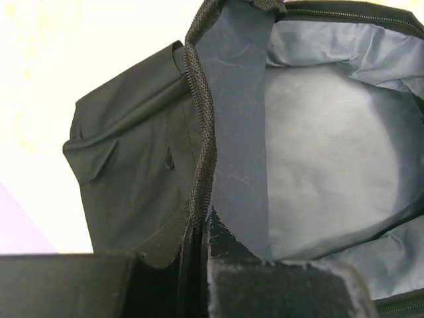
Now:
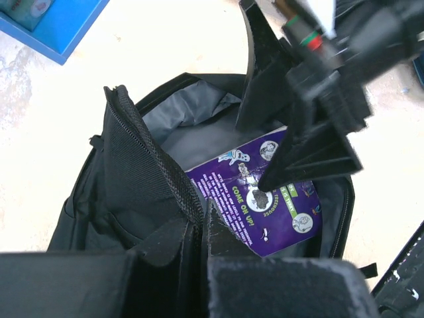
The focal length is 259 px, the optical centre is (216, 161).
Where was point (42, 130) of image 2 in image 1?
[91, 53]
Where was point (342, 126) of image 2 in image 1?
moved
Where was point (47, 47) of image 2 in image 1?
out of view
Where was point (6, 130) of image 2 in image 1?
[59, 50]
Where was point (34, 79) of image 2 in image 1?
out of view
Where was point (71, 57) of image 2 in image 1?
out of view
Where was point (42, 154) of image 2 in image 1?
[91, 78]
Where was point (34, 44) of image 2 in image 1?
out of view
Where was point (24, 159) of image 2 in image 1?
[74, 82]
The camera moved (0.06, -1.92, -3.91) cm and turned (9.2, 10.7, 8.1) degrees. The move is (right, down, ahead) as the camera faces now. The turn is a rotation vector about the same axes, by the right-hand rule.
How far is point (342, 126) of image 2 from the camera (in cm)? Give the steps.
Match in image 1: it moved, so can't triangulate
Depth by eye ≈ 14.8 cm
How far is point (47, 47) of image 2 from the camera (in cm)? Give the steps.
Match in image 1: out of view, so can't triangulate
Depth by eye ≈ 33.2 cm
